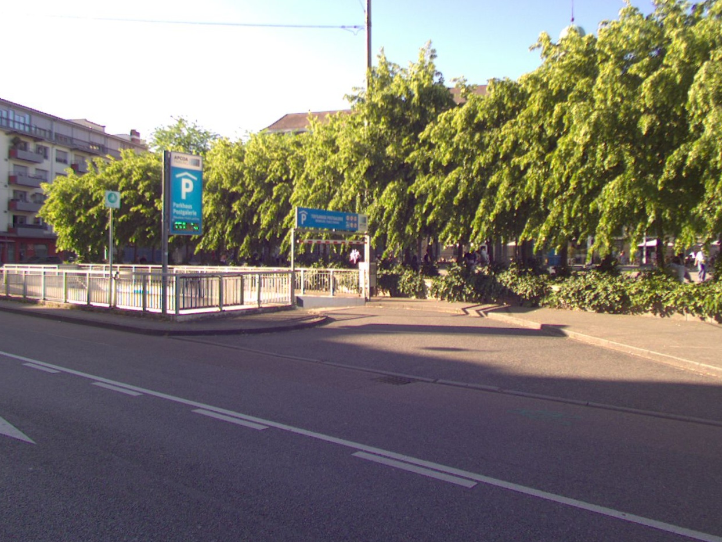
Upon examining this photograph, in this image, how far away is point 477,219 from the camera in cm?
1646

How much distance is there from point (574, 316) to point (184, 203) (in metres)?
9.83

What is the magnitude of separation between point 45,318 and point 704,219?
51.9 feet

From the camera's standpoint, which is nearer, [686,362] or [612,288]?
[686,362]

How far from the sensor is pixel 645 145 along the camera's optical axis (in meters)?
13.4

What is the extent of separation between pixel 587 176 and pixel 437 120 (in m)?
5.75

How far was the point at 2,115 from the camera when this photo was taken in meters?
59.9

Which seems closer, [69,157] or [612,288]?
[612,288]

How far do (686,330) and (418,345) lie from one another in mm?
5436

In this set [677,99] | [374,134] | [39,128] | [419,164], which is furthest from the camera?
[39,128]

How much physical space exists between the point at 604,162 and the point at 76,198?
2973 cm

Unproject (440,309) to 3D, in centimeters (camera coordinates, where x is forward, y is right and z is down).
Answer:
(1739, 232, 108)

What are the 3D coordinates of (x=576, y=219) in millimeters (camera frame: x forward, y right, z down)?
(15562, 5578, -1311)

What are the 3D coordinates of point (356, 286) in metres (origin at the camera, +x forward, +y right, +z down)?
(22.81, -0.22, 0.59)

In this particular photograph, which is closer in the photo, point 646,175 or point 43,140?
point 646,175

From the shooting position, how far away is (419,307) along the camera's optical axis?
1805 centimetres

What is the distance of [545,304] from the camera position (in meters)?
16.4

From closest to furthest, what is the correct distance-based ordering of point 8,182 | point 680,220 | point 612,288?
point 680,220 → point 612,288 → point 8,182

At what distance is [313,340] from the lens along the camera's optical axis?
37.2 ft

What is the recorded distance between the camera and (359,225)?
19.0m

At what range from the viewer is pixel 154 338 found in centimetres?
1158

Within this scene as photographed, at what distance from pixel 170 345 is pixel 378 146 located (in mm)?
12080

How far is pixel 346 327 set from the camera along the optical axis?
43.4 ft
